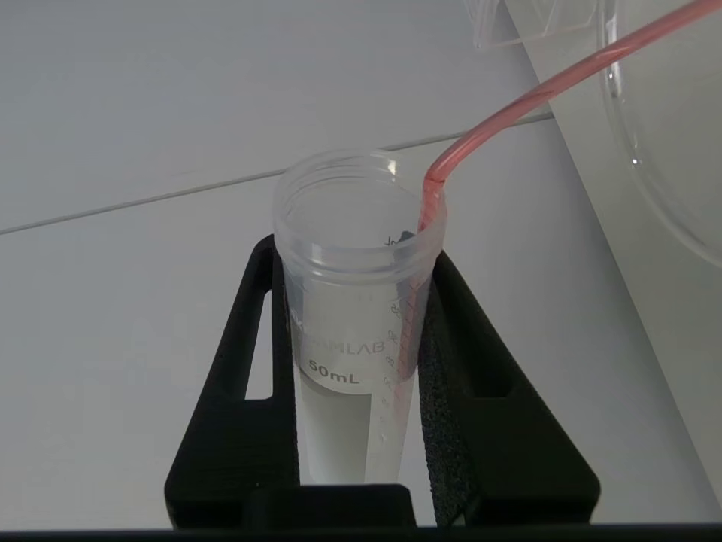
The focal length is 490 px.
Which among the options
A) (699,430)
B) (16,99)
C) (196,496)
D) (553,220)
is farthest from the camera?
(16,99)

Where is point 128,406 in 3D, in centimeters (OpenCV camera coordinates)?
(-16.8, 9.8, 33.5)

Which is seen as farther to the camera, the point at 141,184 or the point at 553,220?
the point at 141,184

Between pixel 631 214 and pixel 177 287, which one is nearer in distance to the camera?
pixel 631 214

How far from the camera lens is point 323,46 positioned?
435 mm

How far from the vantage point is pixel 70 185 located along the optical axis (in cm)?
40.6

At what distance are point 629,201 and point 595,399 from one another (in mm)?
124

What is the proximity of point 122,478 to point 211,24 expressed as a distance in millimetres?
405

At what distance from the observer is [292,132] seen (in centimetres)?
40.6

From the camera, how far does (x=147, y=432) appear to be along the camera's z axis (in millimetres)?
327

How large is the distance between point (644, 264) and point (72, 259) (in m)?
0.414

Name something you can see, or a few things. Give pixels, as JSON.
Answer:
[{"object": "test tube", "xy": [356, 301]}, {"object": "thin red stream", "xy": [534, 94]}]

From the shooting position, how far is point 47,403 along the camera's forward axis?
13.40 inches

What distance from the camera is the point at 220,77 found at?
431 millimetres

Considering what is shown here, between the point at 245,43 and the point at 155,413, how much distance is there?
13.23 inches

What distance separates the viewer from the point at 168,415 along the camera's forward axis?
0.331 metres

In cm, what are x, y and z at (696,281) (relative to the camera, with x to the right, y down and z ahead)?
(17.0, 0.5, 26.5)

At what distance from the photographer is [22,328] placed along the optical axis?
363mm
